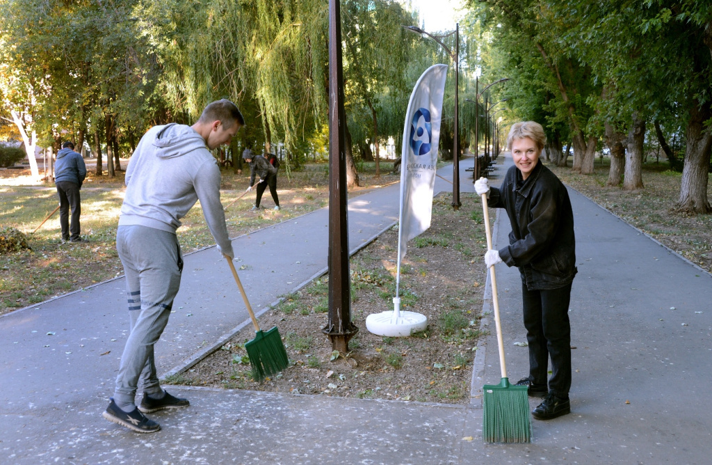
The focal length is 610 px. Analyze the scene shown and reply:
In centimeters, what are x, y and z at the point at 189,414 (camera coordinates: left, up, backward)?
(112, -122, -409)

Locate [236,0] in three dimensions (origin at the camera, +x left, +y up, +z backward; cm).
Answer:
(360, 696, -1828)

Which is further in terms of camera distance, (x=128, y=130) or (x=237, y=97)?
(x=128, y=130)

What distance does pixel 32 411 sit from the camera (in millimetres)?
4148

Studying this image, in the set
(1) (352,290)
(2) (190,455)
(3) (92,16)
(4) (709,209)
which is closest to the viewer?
(2) (190,455)

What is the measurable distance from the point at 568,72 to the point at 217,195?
29771 millimetres

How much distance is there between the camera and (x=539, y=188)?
3824mm

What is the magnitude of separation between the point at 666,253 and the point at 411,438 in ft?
25.5

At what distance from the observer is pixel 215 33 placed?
1884 centimetres

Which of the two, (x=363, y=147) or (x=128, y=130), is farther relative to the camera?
(x=363, y=147)

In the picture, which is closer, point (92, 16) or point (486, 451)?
point (486, 451)

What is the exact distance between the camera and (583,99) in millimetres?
30266

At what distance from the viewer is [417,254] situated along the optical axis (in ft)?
33.8

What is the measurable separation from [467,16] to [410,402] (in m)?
28.2

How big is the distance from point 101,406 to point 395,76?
60.1ft

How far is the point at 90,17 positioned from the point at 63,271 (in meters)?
17.3

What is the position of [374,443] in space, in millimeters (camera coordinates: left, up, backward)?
(-110, -1265, -3652)

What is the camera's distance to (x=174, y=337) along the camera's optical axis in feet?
19.3

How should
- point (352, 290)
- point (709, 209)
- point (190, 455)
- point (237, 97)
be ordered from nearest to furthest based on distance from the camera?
point (190, 455), point (352, 290), point (709, 209), point (237, 97)

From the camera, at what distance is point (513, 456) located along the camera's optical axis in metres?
3.47

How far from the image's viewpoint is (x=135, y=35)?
20.5 meters

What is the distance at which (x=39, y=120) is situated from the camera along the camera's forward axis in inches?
1018

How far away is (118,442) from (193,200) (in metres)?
1.56
